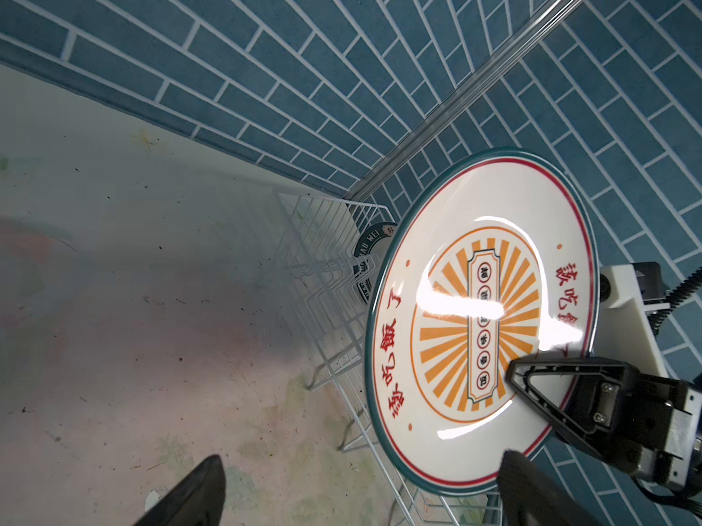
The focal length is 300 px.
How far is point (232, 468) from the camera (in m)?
0.276
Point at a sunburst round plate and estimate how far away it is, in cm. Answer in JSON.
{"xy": [484, 291], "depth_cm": 17.9}
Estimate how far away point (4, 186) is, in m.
0.246
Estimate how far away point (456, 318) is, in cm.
17.0
